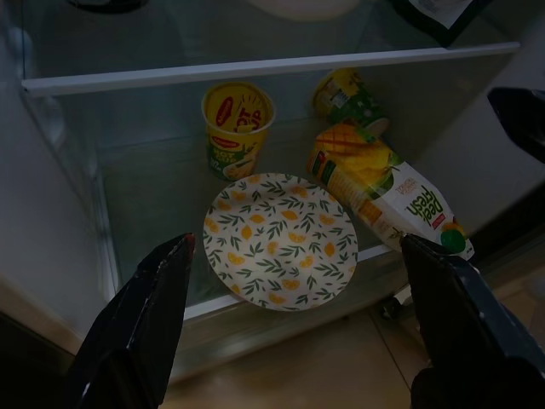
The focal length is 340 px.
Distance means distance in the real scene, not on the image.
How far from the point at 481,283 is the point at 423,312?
0.068 feet

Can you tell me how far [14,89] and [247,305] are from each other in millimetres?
231

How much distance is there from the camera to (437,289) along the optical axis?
84 mm

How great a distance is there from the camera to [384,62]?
23.4cm

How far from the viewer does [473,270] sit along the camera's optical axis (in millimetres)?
80

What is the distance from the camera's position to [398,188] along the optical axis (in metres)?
0.32

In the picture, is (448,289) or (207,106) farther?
(207,106)

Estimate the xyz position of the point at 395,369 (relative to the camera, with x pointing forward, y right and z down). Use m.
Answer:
(0.510, 0.188, 0.247)

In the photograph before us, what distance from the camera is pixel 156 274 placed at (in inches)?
3.10

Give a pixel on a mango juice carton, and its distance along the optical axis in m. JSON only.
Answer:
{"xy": [382, 191], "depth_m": 0.319}

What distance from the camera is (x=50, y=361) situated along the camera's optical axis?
0.633 ft

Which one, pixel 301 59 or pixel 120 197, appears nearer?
pixel 301 59

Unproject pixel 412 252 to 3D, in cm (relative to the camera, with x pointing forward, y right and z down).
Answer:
(10.2, 4.3, 1.4)

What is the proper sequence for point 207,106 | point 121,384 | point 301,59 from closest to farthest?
point 121,384 → point 301,59 → point 207,106

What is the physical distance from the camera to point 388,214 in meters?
0.32

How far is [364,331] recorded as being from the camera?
537mm

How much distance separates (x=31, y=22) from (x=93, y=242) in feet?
0.53

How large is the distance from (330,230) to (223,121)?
0.15m
